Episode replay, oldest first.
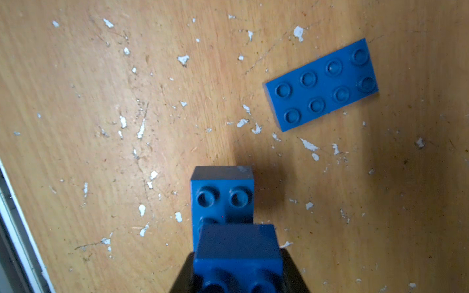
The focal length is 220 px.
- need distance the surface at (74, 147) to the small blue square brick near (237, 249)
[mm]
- Taking depth into account, the surface at (74, 147) and the small blue square brick near (237, 249) are 149 mm apart.
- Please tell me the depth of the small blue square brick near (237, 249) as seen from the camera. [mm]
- As far as I can tell, the small blue square brick near (237, 249) is 79 mm from the camera.
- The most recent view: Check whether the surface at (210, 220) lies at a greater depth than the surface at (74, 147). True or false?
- False
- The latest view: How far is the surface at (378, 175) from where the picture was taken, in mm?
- Seen from the camera, the surface at (378, 175) lies at a depth of 169 mm.
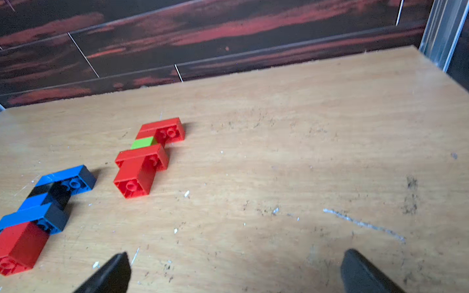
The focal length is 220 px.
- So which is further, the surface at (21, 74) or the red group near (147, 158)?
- Checking the surface at (21, 74) against the red group near (147, 158), the farther from the camera turns out to be the surface at (21, 74).
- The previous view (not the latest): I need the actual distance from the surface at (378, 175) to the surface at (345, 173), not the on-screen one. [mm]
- Between the surface at (378, 175) and the surface at (345, 173), the distance is 25 mm.
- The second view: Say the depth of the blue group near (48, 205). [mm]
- The blue group near (48, 205) appears at a camera distance of 263 mm.
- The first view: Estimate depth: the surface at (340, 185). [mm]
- The surface at (340, 185) has a depth from the camera of 171 mm.
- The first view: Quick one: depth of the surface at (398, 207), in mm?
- The distance from the camera to the surface at (398, 207) is 176 mm.
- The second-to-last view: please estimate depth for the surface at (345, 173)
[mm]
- The depth of the surface at (345, 173) is 168 mm.
